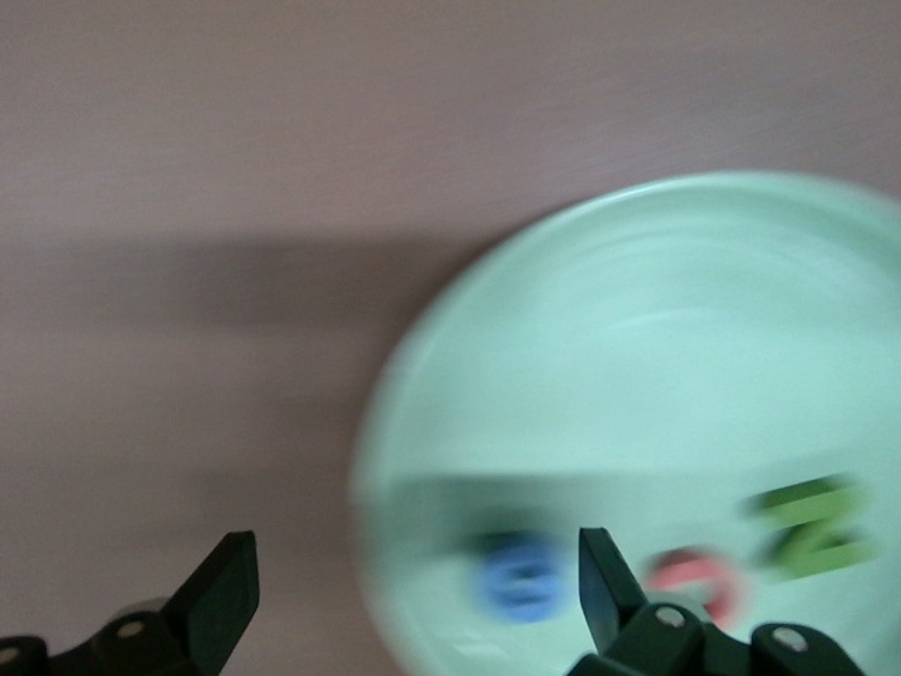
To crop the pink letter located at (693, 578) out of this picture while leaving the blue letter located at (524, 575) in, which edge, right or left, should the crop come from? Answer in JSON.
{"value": "right"}
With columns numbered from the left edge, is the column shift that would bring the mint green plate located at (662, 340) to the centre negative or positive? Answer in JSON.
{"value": "negative"}
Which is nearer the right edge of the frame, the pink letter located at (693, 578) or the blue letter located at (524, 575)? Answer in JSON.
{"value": "the pink letter"}
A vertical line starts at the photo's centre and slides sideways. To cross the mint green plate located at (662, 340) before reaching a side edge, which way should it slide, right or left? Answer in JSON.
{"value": "right"}
